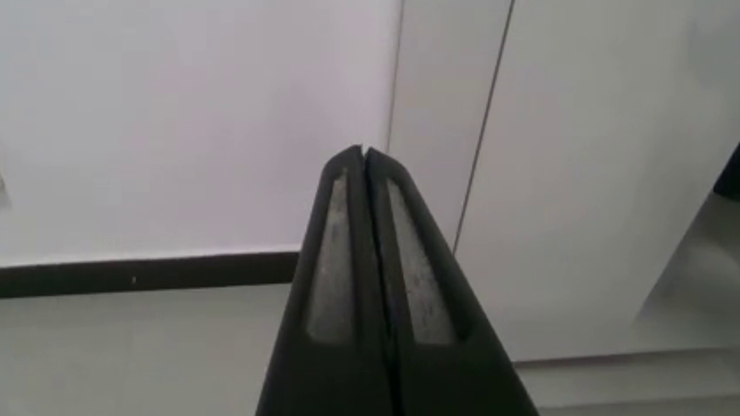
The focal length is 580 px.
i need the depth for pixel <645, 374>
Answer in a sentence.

From the lens, pixel <645, 374> is about 87.1 centimetres away.

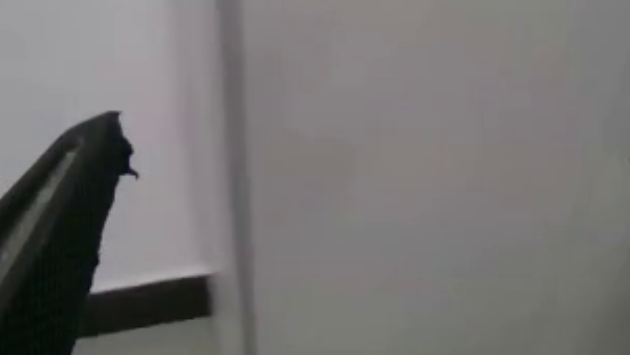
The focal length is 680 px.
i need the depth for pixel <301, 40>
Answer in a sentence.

From the lens, pixel <301, 40> is about 31.5 centimetres away.

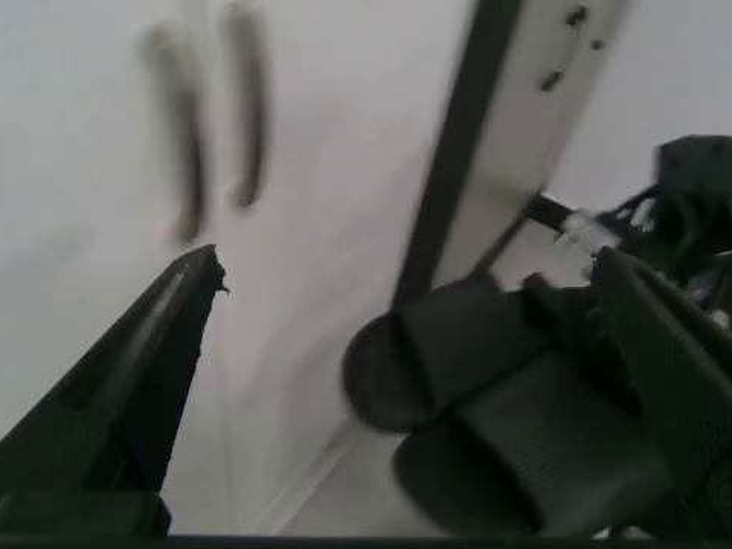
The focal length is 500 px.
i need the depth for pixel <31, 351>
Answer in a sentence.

From the lens, pixel <31, 351> is about 17.9 centimetres away.

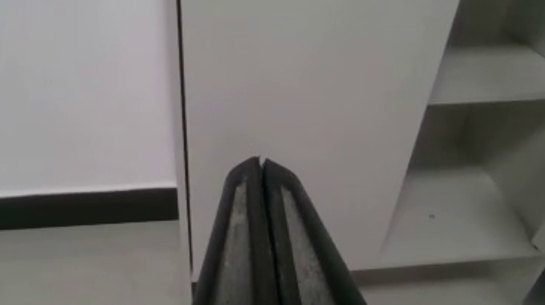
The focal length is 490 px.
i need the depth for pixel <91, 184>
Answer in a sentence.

From the lens, pixel <91, 184> is about 74.0 centimetres away.

